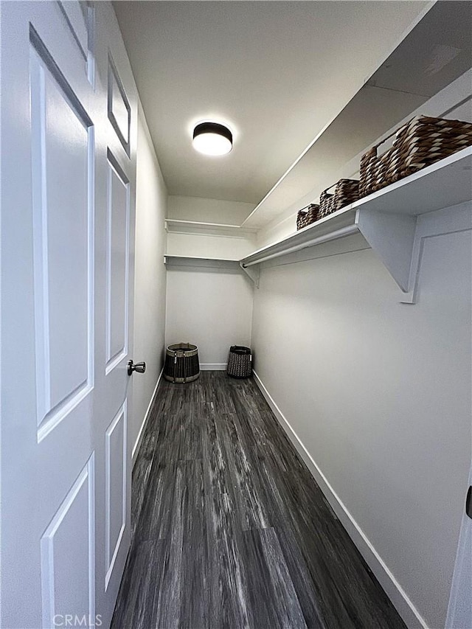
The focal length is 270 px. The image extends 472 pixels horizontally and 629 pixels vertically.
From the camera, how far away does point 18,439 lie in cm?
43

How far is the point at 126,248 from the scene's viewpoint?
112 centimetres

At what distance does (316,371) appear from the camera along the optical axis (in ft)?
6.43

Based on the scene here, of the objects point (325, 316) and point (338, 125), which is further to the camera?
point (325, 316)

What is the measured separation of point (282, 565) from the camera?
1293 mm

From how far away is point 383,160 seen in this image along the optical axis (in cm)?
101

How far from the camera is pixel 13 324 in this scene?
1.34 ft

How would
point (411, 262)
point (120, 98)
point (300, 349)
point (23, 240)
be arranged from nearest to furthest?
point (23, 240) < point (120, 98) < point (411, 262) < point (300, 349)

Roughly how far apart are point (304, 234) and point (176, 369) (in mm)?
2445

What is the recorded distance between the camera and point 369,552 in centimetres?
131

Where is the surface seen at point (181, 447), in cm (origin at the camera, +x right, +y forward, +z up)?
(-44, 220, -107)

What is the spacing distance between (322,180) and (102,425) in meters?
2.09

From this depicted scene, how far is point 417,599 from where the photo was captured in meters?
1.06

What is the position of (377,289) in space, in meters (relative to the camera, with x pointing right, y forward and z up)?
(0.70, 1.36, 0.12)

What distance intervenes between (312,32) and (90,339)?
5.13 feet

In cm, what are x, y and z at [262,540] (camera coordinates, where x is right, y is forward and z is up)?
(14, 142, -118)

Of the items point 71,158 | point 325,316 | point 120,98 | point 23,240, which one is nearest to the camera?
point 23,240

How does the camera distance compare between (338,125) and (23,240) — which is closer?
(23,240)

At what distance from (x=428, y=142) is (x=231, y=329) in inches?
133

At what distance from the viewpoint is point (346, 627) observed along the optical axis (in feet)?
3.52

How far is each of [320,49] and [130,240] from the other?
1.26 m

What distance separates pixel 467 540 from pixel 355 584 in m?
0.94

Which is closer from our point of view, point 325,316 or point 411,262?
point 411,262
